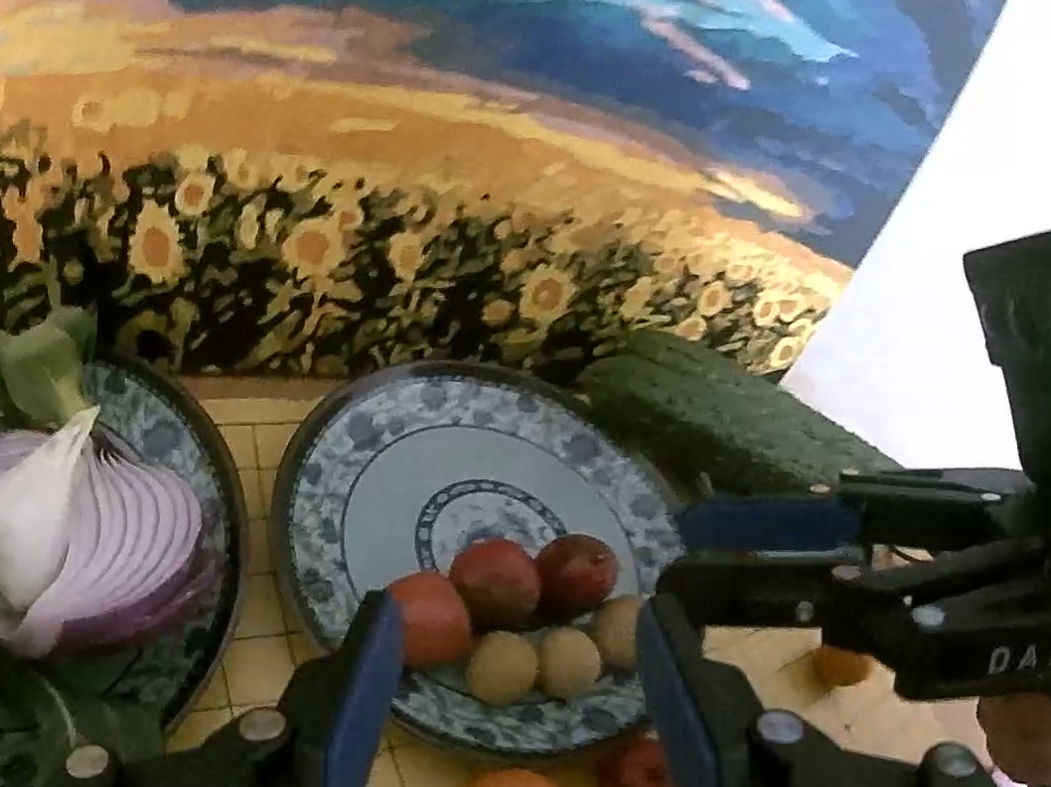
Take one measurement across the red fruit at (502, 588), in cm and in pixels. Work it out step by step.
Actual size ≈ 3.2 cm
Endpoints: (477, 543), (523, 626)
Apparent size = √((523 - 477)² + (626 - 543)²) = 95 px
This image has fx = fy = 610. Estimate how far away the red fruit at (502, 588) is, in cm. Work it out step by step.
Depth = focal length · actual size / apparent size = 610 · 3.2 / 95 = 20.5 cm
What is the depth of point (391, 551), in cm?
21.5
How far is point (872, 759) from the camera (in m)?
0.068
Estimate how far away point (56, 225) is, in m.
0.163
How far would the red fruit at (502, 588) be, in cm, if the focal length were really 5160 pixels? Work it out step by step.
Depth = focal length · actual size / apparent size = 5160 · 3.2 / 95 = 173.8 cm
